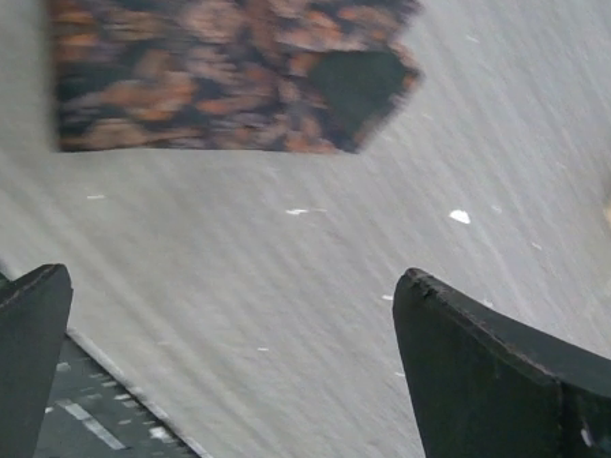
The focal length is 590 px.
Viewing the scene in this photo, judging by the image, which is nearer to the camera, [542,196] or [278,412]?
[278,412]

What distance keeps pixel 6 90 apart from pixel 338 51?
150mm

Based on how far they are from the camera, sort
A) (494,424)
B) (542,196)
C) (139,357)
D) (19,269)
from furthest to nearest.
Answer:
(542,196) > (139,357) > (19,269) > (494,424)

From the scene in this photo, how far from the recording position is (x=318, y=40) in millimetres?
274

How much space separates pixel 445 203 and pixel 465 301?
0.742 ft

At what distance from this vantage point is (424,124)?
320 millimetres

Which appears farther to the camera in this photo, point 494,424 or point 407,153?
point 407,153

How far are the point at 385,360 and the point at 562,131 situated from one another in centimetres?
17.5

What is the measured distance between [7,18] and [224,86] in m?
0.09

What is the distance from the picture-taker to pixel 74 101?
19.4cm

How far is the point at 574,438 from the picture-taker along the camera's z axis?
7.5 centimetres

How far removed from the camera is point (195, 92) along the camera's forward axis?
0.20 m

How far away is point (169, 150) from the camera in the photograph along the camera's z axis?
0.834 feet

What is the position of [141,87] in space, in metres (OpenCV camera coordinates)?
(-0.055, -0.047, 0.192)

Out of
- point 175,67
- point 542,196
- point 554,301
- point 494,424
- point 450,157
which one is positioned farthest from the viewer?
point 554,301

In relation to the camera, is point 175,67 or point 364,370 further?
point 364,370

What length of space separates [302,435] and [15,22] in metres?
0.25

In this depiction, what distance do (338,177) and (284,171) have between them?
3.1cm

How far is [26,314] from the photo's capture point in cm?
11.6

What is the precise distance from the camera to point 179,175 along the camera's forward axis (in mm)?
259

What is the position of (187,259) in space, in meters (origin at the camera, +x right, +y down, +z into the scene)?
(-0.055, 0.014, 0.269)

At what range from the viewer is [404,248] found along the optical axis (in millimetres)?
331

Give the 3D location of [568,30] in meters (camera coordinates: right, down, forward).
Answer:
(0.151, -0.116, 0.357)
